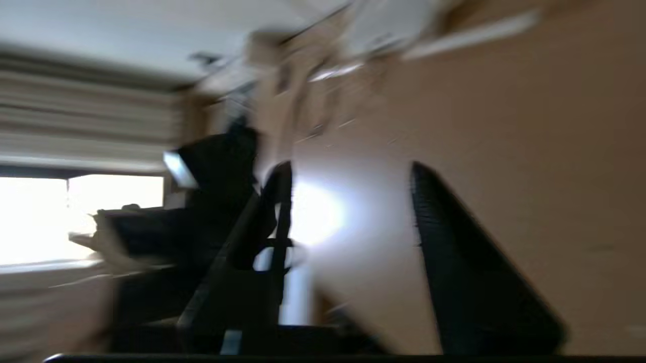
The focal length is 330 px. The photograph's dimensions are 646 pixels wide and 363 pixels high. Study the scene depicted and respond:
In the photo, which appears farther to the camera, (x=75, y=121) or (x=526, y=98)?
(x=75, y=121)

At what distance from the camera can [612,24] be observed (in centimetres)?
25.8

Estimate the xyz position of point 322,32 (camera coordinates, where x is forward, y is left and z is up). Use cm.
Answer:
(77.6, 0.9, 35.9)

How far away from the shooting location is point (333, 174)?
2.289ft

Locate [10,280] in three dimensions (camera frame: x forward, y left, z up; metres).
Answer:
(2.086, 2.061, -0.641)

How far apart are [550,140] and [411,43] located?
26.1 centimetres

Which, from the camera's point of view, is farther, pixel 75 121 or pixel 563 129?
pixel 75 121

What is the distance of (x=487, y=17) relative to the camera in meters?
0.36

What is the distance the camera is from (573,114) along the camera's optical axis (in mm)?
282

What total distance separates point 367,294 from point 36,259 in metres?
2.64

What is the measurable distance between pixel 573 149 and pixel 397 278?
297 mm

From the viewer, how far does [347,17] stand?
665 mm

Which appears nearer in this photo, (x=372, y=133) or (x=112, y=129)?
(x=372, y=133)

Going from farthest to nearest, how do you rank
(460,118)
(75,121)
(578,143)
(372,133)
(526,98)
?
1. (75,121)
2. (372,133)
3. (460,118)
4. (526,98)
5. (578,143)

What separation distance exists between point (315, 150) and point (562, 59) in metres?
0.55

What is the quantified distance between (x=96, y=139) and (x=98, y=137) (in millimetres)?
21

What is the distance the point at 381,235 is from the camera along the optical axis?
1.754 ft

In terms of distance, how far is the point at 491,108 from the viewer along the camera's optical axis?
1.170 ft

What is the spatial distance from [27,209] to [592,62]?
2.99 m

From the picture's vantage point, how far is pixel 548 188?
0.30 meters

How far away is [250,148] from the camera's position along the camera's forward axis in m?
0.31

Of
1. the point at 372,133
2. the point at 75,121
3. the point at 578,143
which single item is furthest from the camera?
the point at 75,121

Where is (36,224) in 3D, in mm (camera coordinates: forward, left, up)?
(2200, 2000, -292)
